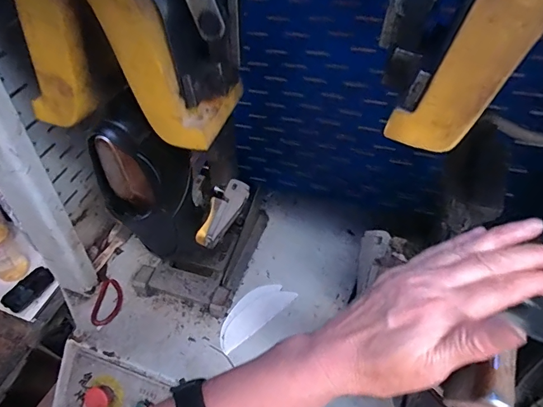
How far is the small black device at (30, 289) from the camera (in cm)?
86.0
